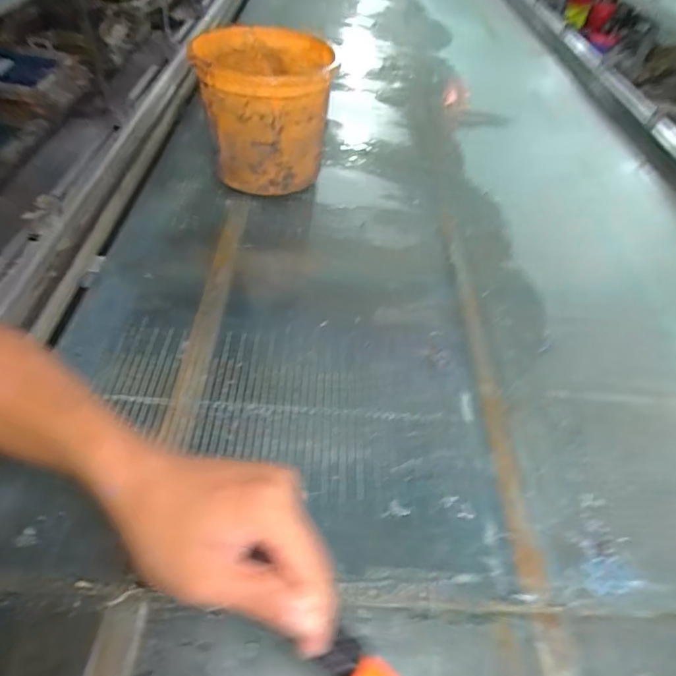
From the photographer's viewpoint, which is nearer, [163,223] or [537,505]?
[537,505]

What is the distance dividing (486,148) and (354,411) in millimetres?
983

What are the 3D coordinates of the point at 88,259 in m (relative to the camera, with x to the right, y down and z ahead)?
(-0.432, -0.137, 0.849)

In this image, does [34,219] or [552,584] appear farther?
[34,219]

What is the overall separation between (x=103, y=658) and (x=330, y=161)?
0.987 metres

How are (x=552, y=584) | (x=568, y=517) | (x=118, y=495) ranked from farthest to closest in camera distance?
(x=568, y=517) → (x=552, y=584) → (x=118, y=495)

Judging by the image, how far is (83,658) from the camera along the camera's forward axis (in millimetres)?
418

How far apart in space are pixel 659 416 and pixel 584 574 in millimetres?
271

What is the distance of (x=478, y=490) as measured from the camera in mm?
558

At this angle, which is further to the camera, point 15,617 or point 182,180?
point 182,180

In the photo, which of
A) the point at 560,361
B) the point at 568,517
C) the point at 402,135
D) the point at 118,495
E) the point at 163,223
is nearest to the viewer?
the point at 118,495

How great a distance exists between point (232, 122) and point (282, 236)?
0.691 ft

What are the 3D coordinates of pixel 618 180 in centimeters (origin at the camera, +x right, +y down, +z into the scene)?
(62.8, -35.3, 109.6)

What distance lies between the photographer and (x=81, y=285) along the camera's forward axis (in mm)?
837

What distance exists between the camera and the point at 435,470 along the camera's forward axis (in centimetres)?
57.2

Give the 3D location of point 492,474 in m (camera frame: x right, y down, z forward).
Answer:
(0.181, 0.161, 0.575)

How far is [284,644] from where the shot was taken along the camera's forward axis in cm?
43.7

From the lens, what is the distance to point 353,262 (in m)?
0.853

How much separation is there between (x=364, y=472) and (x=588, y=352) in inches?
15.33

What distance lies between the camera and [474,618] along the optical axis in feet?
1.535

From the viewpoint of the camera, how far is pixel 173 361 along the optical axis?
0.650 m

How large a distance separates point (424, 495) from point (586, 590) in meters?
0.181

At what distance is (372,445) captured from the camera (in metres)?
0.587
